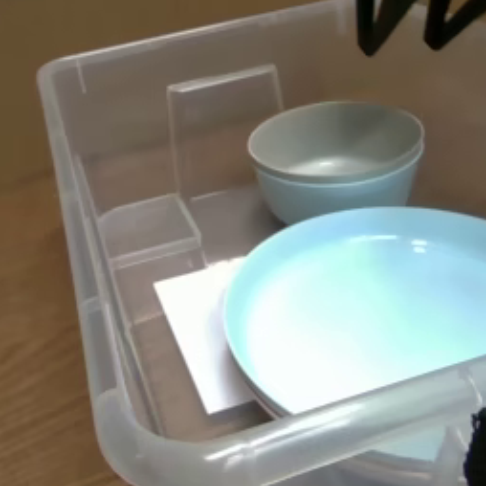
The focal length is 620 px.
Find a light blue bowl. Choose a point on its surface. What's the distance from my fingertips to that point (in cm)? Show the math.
Where the fingertips would meet: pixel (162, 426), depth ≈ 9.5 cm
Light blue bowl: pixel (301, 201), depth ≈ 38.9 cm
Ahead = object depth − fingertip depth = 38.9 − 9.5 = 29.4 cm
Right of the fingertips ≈ 8.4 cm
Down from the fingertips ≈ -3.6 cm
Distance = √(ahead² + right² + down²) = √(29.4² + 8.4² + (-3.6)²) = 30.8 cm
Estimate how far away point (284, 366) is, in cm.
31.3
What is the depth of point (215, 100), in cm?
48.5
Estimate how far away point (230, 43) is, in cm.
47.0
